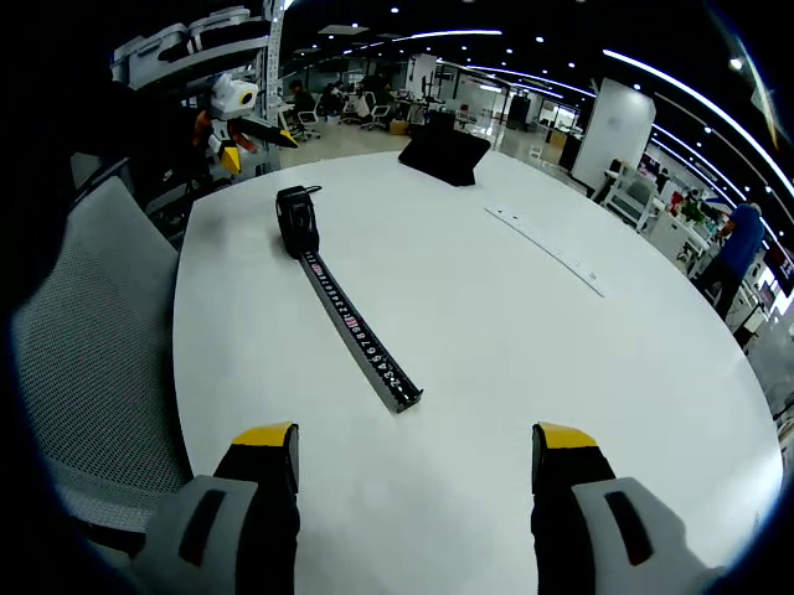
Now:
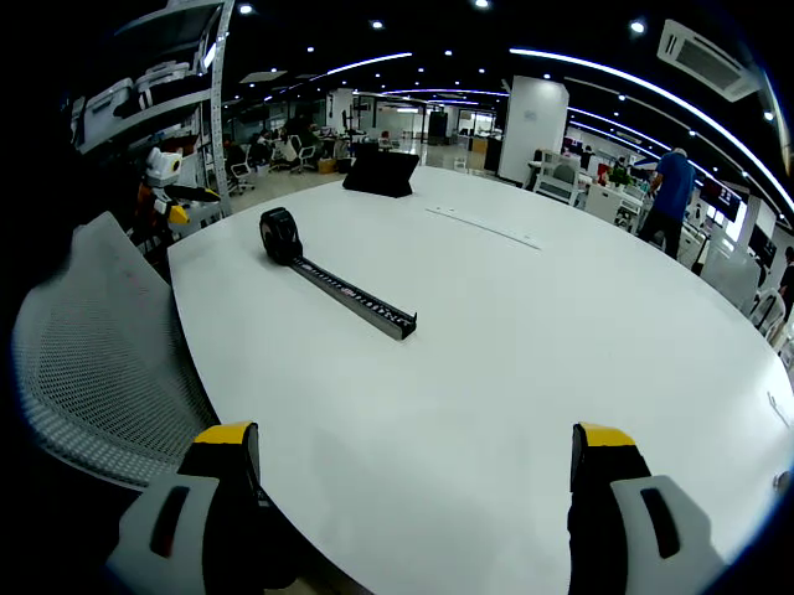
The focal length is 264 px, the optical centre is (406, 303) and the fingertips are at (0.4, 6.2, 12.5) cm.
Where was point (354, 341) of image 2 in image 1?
[341, 397]
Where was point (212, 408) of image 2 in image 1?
[182, 440]
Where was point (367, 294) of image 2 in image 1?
[373, 334]
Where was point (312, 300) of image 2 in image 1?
[312, 319]
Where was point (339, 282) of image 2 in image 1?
[346, 303]
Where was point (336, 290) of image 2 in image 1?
[339, 316]
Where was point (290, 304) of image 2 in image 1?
[285, 319]
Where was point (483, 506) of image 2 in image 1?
out of view
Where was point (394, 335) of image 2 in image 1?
[389, 404]
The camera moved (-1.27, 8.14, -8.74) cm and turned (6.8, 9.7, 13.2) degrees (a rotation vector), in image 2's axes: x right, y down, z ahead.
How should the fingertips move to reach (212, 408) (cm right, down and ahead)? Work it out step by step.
In image 1: (182, 440)
Lens distortion: too large to triangulate
Estimated depth ~ 19.8 cm
Right of the camera ~ -19.7 cm
Down from the camera ~ 10.6 cm
From the fingertips = (right, down, depth) - fingertips = (-19.7, 10.6, 19.8) - (0.4, 6.2, 12.5) = (-20.1, 4.4, 7.3) cm
If I closed now, would that point be between the fingertips? no
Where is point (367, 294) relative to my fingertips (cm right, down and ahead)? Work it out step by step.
In image 1: (373, 334)
Lens distortion: small
Without the rotation = (373, 334) rotated by (-6.8, -9.7, -13.2) degrees = (337, 380)
Parallax in y = 380 - 294 = 86 px
Pixels from centre = 380 - 303 = 77 px
Depth = (focal length * move down - pixels from centre * move ahead) / parallax = (264 * 8.14 - 77 * (-8.74)) / 86 = (2148.96 - (-672.98)) / 86 = 2821.94 / 86 = 32.8 cm
Right of the camera = (x - centre x) * depth / focal length = (367 - 406) * 32.8 / 264 = -4.8 cm
Down from the camera = (y - centre y) * depth / focal length = (294 - 303) * 32.8 / 264 = -1.1 cm
From the fingertips = (right, down, depth) - fingertips = (-4.8, -1.1, 32.8) - (0.4, 6.2, 12.5) = (-5.2, -7.3, 20.3) cm
If I closed now, would that point be between the fingertips? no
